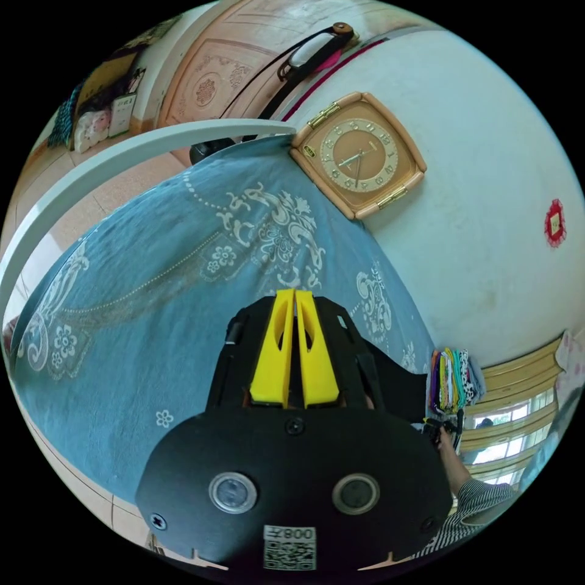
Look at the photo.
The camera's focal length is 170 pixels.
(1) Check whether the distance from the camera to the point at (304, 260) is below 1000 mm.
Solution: yes
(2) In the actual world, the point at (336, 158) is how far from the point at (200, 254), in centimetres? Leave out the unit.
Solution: 71.4
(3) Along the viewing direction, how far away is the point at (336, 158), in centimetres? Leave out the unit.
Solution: 60.3
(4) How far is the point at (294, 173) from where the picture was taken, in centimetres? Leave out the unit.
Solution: 58.5
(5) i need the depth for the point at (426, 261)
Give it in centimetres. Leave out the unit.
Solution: 86.8
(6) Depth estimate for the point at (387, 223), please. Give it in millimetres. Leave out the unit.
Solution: 832
